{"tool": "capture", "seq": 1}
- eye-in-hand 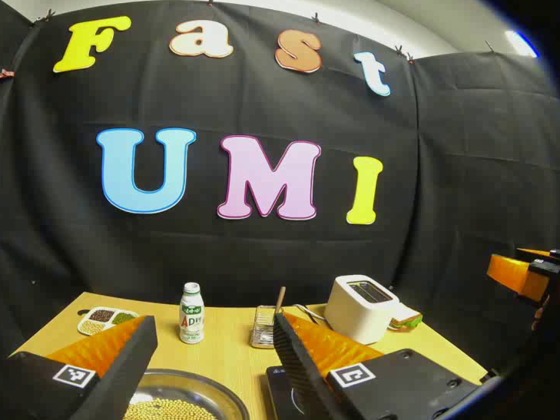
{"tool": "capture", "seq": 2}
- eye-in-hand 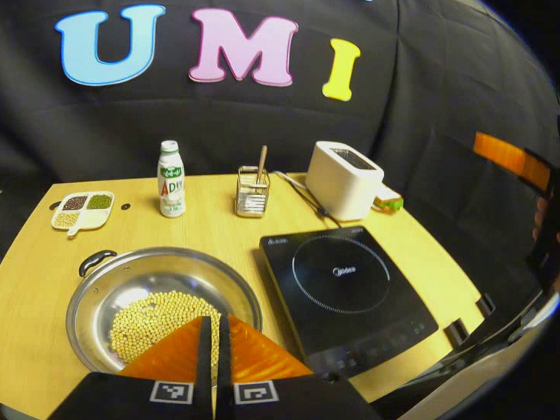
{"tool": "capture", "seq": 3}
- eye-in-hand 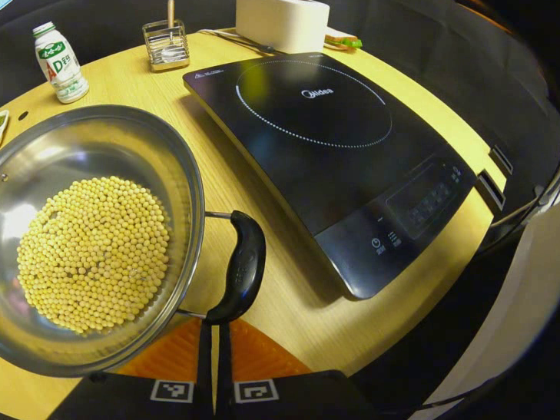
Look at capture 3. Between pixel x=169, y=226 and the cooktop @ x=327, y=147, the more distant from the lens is the cooktop @ x=327, y=147.
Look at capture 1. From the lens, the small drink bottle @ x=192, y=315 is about 20.8 inches away.
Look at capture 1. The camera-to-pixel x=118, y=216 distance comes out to 27.0 inches.
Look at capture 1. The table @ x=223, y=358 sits 20.2 inches from the camera.
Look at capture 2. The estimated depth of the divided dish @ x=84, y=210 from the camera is 18.8 inches.
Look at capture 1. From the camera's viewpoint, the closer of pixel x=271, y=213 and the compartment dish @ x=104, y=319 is the compartment dish @ x=104, y=319.
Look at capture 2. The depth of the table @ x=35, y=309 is 9.4 inches.
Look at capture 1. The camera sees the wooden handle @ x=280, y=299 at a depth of 25.7 inches.
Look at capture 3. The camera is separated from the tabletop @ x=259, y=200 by 9.7 inches.
